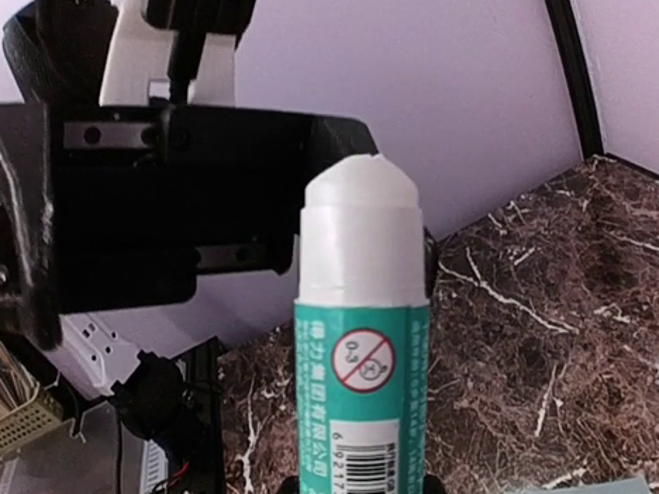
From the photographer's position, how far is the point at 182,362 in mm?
740

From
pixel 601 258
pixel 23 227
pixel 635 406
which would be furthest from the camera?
pixel 601 258

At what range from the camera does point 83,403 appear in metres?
0.75

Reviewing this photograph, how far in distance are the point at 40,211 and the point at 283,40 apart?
1.879 feet

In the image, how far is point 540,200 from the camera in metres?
0.68

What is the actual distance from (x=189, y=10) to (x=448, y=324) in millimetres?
497

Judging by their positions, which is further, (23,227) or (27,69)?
(27,69)

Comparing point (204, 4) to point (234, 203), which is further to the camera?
point (234, 203)

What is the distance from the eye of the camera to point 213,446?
0.55 meters

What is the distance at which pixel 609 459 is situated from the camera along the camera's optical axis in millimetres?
335

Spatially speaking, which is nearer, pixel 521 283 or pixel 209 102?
pixel 209 102

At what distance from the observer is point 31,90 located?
0.19 meters

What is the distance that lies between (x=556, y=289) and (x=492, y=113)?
0.31 metres

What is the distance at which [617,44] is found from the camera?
0.57m

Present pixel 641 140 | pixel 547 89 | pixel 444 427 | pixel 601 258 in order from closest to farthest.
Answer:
pixel 444 427 → pixel 601 258 → pixel 641 140 → pixel 547 89

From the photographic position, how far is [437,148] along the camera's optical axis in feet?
2.30

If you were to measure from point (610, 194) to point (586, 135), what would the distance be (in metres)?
0.17

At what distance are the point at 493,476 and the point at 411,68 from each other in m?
0.53

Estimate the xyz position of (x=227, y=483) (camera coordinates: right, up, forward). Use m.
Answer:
(-0.120, -0.269, 0.500)

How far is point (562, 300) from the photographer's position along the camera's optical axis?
0.51m

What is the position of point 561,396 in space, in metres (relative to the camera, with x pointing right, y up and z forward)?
(0.220, -0.143, 0.410)

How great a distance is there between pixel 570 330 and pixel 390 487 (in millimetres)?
471

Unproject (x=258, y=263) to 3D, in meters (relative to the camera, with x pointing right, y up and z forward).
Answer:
(-0.028, -0.007, 0.187)
